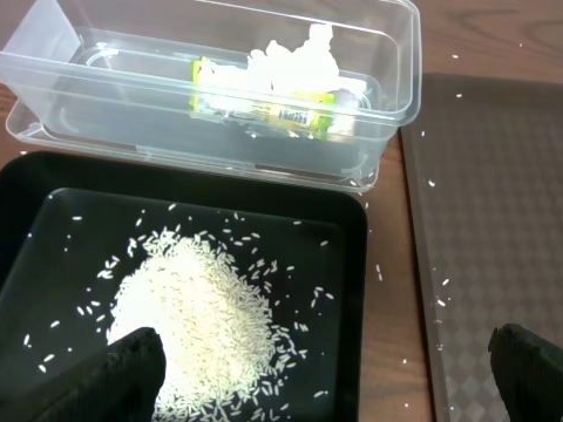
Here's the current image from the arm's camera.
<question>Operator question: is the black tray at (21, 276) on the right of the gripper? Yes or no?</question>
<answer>No.</answer>
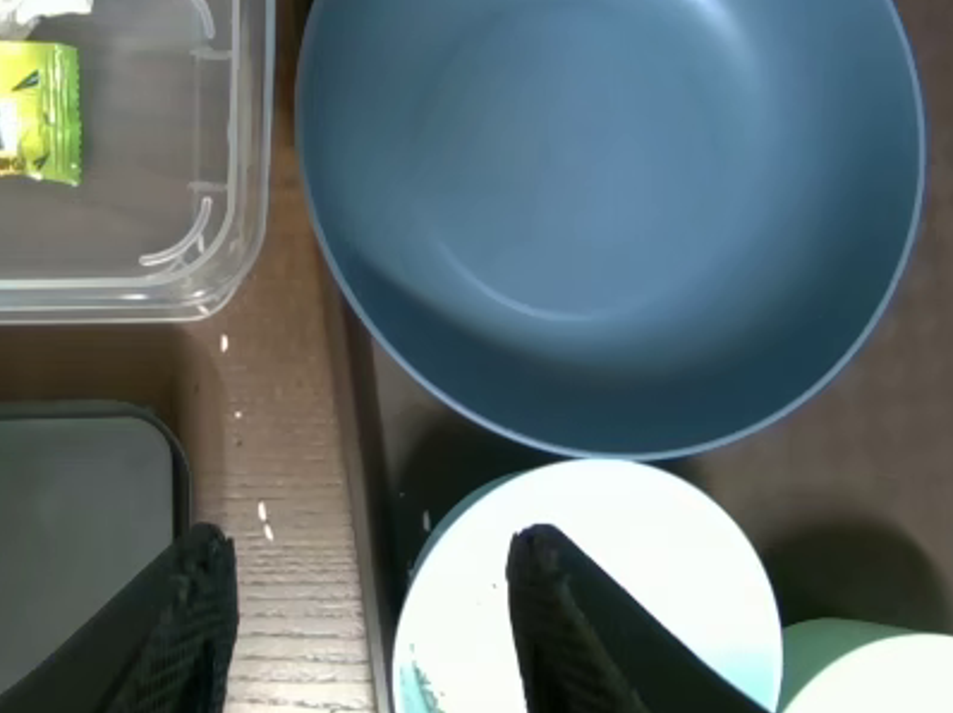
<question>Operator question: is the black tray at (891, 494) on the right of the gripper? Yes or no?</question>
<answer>Yes.</answer>
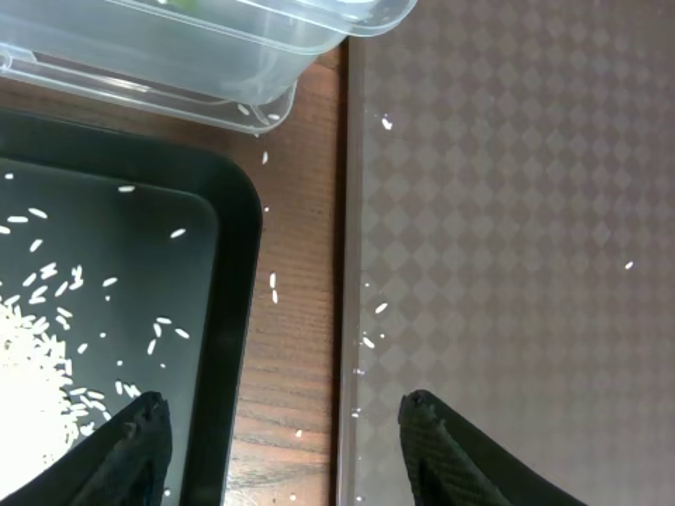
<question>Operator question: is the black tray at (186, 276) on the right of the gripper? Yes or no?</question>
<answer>No.</answer>
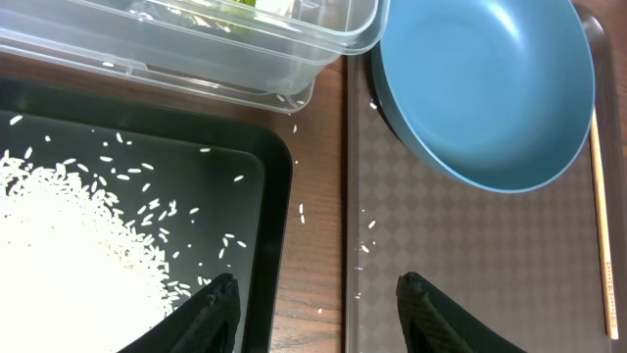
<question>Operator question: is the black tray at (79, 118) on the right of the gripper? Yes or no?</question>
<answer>No.</answer>
